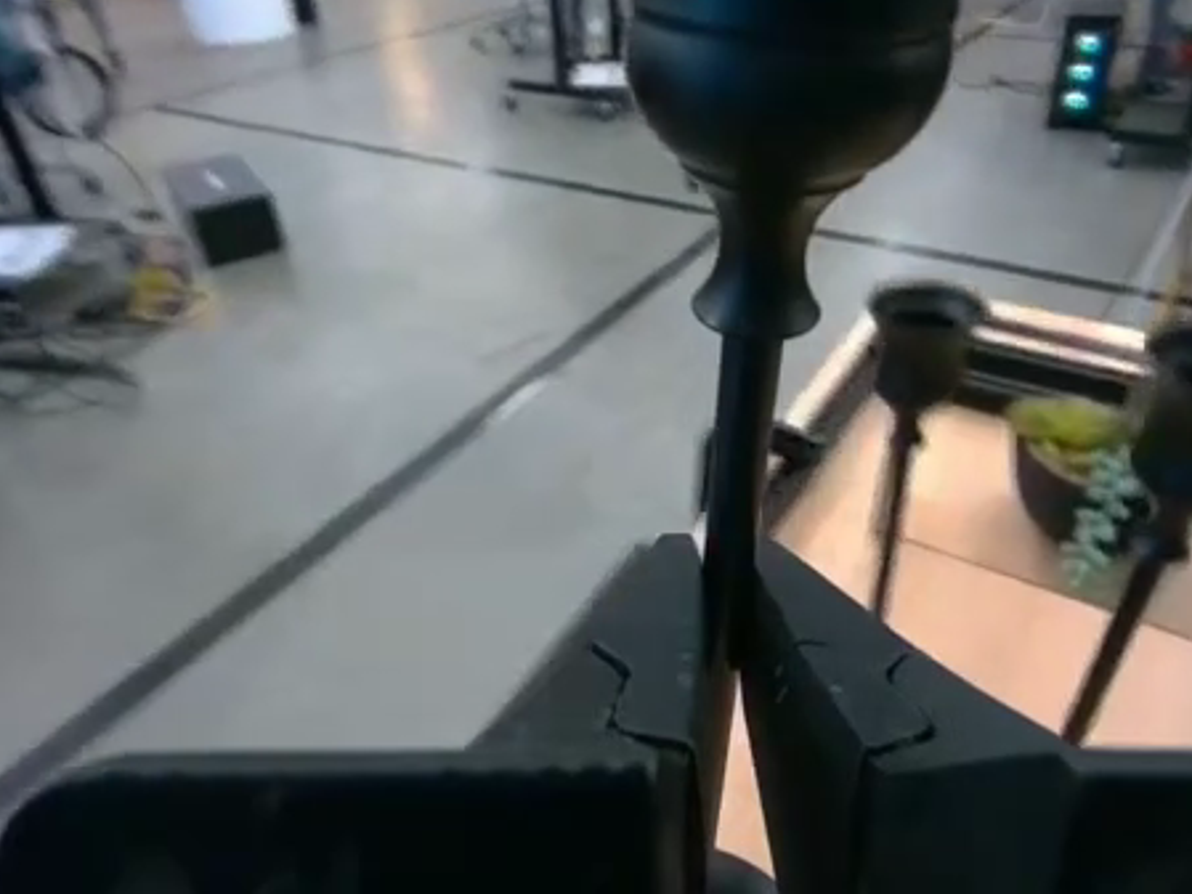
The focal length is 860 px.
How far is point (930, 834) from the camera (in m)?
0.050
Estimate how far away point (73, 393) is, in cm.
236.7
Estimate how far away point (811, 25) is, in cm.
6.8
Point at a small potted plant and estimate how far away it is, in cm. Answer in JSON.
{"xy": [1079, 492], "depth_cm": 47.2}
